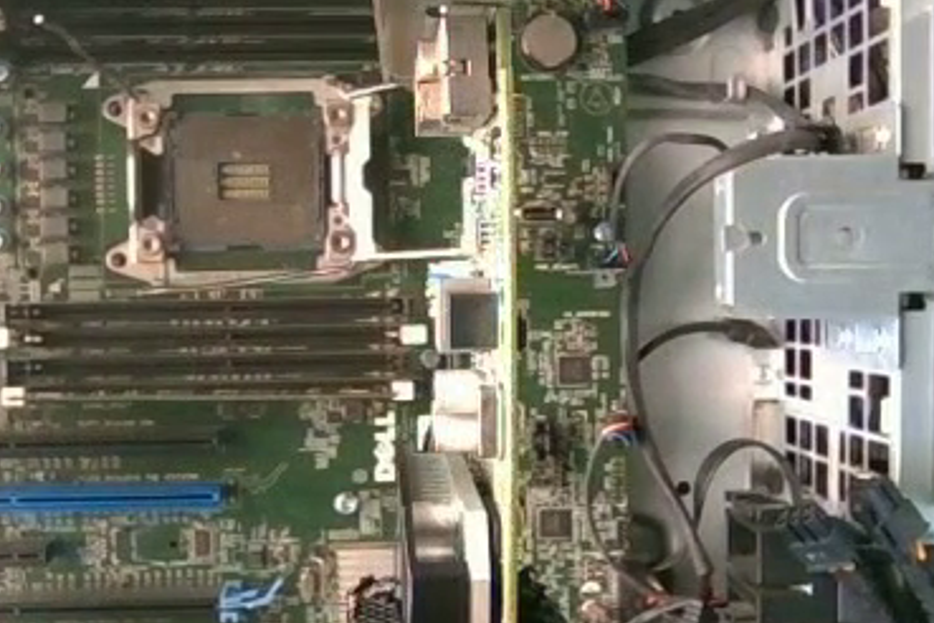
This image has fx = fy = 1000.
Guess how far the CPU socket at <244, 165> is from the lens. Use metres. 0.369
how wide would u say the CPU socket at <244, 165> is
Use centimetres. 8.6
